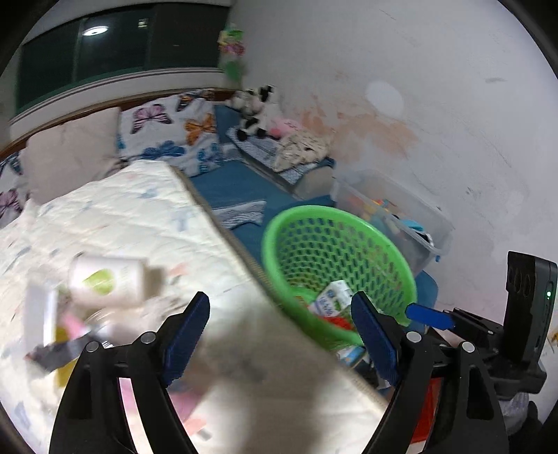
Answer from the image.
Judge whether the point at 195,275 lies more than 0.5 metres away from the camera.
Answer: no
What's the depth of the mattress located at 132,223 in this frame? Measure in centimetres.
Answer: 29.9 centimetres
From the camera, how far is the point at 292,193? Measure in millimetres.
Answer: 1057 millimetres
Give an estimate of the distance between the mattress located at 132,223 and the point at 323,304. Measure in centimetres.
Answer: 42.4 centimetres
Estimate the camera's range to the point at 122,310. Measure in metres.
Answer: 0.190 metres
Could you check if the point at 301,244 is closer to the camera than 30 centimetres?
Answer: no
